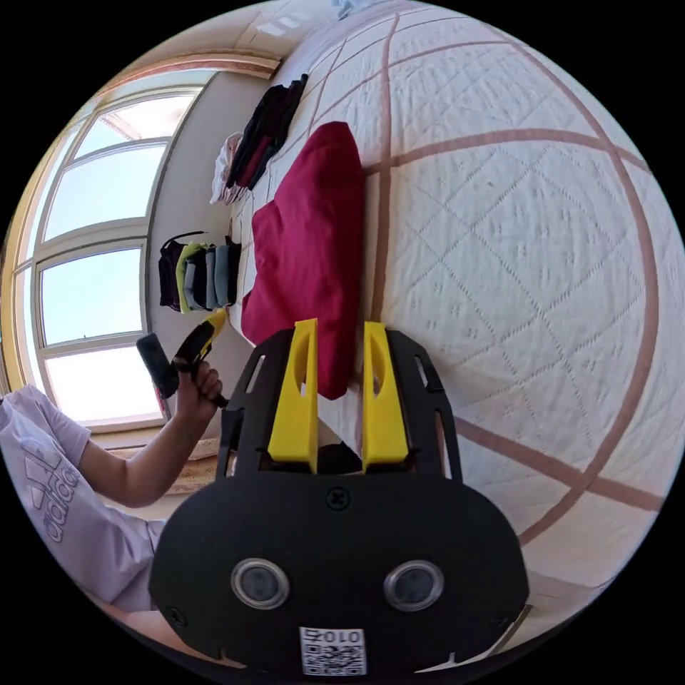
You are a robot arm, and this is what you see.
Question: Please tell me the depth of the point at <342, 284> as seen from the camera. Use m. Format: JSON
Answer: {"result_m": 0.150}

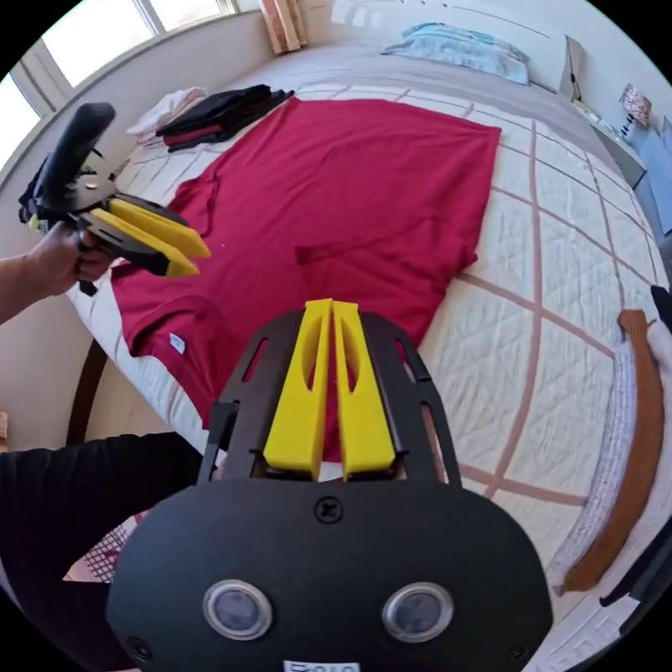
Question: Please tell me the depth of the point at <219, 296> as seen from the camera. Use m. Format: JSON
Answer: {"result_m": 0.263}

